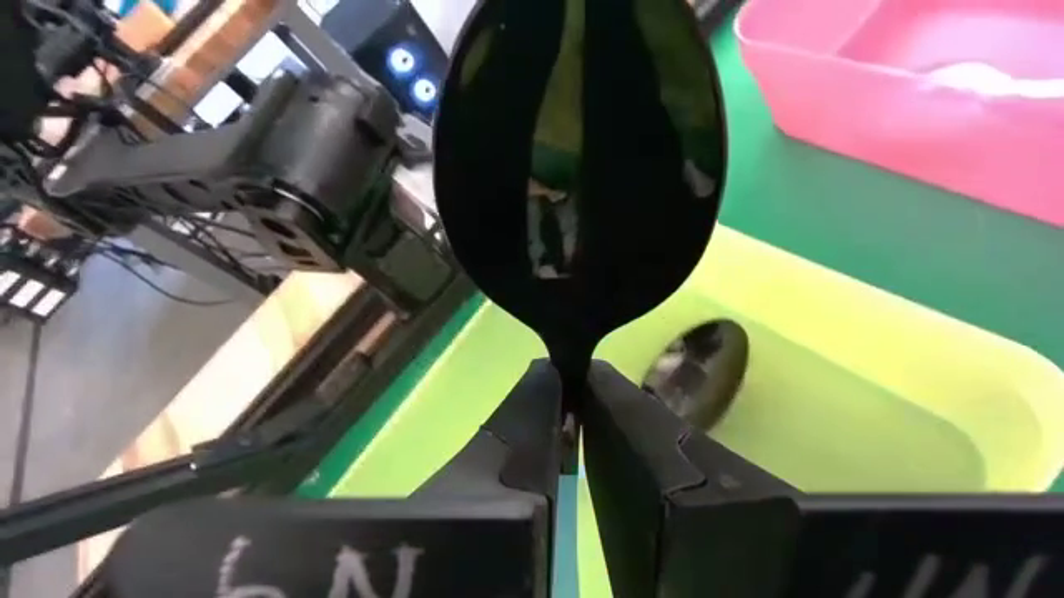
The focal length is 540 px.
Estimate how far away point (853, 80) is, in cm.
21.8
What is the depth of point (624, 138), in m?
0.079
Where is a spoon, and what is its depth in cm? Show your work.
Pixel: (582, 142)
Edge pixels: (438, 208), (717, 208)
Span in the image = 717 − 438 = 279 px
Real span ≈ 4.3 cm
Depth = focal length × real span / span in the image = 540 × 4.3 / 279 = 8.3 cm
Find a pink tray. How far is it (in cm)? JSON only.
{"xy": [915, 83], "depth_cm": 19.7}
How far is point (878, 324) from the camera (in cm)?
17.4
